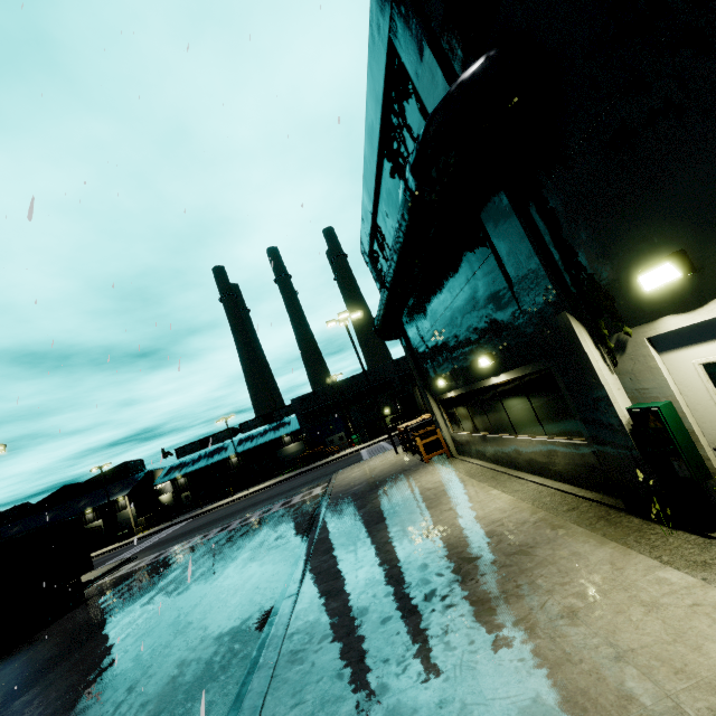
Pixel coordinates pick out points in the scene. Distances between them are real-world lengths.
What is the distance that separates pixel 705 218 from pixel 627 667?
4.12 m

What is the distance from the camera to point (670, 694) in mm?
2727

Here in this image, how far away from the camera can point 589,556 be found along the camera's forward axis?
4.79 m

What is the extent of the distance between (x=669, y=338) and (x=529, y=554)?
3578 millimetres

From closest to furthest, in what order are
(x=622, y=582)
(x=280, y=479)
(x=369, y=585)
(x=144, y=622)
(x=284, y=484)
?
(x=622, y=582), (x=369, y=585), (x=144, y=622), (x=284, y=484), (x=280, y=479)

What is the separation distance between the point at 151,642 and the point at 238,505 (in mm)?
27962

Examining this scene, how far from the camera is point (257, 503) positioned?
29.2m

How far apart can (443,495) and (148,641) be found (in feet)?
27.3

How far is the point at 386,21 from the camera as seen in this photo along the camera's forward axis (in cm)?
730

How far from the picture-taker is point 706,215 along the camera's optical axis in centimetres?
339

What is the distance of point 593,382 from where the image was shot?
541 centimetres

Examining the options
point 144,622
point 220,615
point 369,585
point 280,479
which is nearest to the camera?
point 369,585

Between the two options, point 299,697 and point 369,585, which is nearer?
point 299,697

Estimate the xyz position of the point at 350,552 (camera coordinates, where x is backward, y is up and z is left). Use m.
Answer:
(-8.58, -4.65, 0.17)

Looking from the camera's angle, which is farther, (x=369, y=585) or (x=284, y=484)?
(x=284, y=484)

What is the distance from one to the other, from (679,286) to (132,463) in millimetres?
69035

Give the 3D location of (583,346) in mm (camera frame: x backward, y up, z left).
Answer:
(-5332, 175, -3358)

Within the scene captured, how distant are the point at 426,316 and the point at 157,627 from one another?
476 inches

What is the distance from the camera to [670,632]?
3230mm

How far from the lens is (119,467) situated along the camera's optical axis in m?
55.4

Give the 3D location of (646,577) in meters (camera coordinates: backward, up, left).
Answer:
(-4.00, -2.46, -3.22)

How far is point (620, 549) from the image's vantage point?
4.67 m

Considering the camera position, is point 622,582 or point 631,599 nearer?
point 631,599
